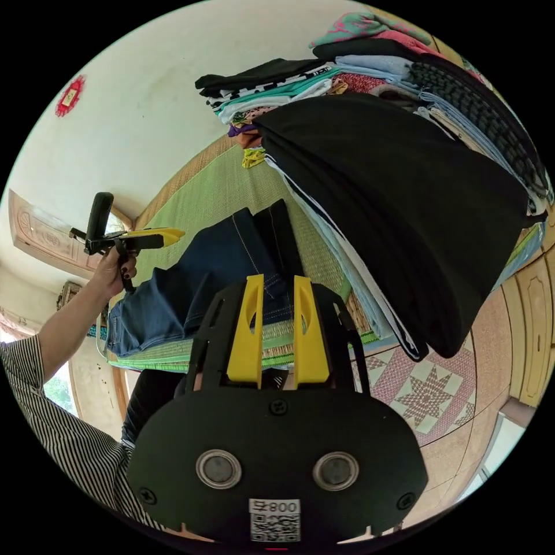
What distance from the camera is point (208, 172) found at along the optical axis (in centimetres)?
67.3

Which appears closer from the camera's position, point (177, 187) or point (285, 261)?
point (285, 261)

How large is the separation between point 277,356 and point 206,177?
2.805ft

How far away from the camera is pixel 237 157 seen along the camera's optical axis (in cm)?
59.7

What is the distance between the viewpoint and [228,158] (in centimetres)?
63.0

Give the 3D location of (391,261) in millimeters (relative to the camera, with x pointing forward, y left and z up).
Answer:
(134, -105, 22)

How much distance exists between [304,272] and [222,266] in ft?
0.713

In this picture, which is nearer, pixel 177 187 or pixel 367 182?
pixel 367 182

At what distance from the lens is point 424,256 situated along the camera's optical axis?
0.373ft

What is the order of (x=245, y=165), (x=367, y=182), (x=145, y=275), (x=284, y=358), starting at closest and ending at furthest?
(x=367, y=182) < (x=284, y=358) < (x=245, y=165) < (x=145, y=275)

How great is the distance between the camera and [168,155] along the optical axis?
777 mm

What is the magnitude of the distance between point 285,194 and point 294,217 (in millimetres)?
94

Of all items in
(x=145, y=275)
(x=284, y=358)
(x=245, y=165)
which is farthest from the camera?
(x=145, y=275)

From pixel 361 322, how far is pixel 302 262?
16.4 centimetres

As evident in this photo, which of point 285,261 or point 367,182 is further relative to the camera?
point 285,261

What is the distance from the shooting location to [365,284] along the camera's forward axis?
21.8cm

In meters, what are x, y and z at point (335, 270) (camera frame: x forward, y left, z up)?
(0.302, -0.103, 0.027)

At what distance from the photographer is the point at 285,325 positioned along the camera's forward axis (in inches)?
12.14

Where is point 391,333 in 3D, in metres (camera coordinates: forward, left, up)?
(0.195, -0.157, -0.071)

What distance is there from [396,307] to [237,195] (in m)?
0.554

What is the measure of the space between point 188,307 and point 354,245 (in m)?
0.458

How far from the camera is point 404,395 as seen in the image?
681mm

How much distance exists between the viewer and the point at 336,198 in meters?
0.160
